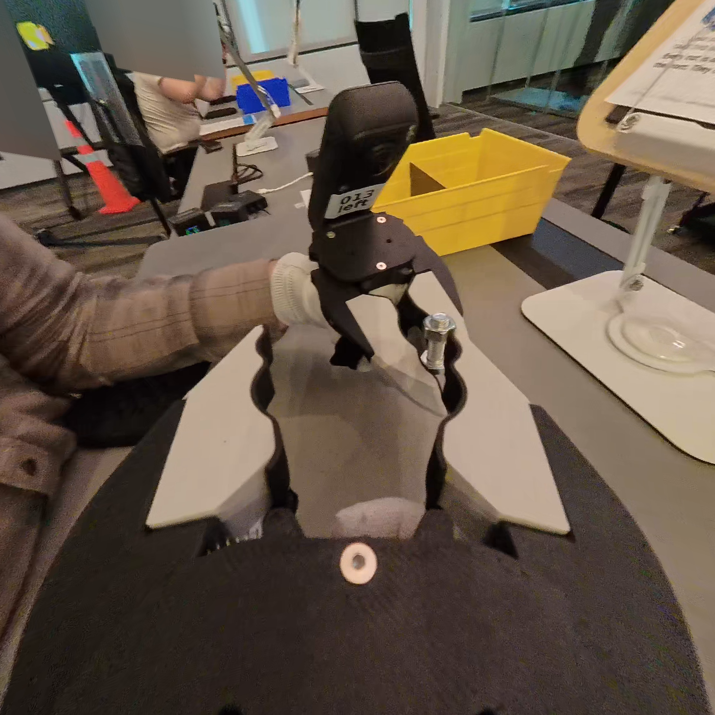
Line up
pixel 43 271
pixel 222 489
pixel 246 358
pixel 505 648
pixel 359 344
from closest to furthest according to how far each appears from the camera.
pixel 505 648, pixel 222 489, pixel 246 358, pixel 359 344, pixel 43 271

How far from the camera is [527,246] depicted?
0.453 metres

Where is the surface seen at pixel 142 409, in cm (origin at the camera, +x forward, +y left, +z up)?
(31.1, 22.3, -5.3)

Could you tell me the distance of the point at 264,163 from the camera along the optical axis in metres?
1.125

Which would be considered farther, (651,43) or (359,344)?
(651,43)

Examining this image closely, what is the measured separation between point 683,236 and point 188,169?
9.421 feet

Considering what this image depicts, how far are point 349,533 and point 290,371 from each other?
179 mm

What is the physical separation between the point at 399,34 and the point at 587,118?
3.165ft

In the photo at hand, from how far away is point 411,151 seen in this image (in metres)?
0.520

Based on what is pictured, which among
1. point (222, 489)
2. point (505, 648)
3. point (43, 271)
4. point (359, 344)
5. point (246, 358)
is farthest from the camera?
point (43, 271)

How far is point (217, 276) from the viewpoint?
0.310 m

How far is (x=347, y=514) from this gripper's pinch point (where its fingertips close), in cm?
16.2

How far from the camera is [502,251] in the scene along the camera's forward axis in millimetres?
450

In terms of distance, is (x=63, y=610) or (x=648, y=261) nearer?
(x=63, y=610)

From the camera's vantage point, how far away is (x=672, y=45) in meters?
0.238

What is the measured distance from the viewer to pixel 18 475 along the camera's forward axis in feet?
0.727

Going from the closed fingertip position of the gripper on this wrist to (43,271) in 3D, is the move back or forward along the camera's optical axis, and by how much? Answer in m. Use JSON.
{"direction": "forward", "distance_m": 0.125}

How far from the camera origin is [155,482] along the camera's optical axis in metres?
0.066

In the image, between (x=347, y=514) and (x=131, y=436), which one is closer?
(x=347, y=514)

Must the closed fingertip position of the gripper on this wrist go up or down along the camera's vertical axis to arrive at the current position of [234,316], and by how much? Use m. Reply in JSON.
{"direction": "up", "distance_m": 0.027}

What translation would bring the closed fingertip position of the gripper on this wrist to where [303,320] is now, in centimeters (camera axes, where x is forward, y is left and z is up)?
(15.7, 5.6, 2.3)

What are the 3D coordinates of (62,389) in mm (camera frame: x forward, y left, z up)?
(317, 311, -34)

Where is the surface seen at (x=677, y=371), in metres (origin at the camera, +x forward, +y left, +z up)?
(0.275, -0.294, -0.013)

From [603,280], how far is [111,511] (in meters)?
0.494

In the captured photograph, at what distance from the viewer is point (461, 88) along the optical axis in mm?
4285

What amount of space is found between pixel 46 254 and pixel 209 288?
0.507 ft

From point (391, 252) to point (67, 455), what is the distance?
34.0 centimetres
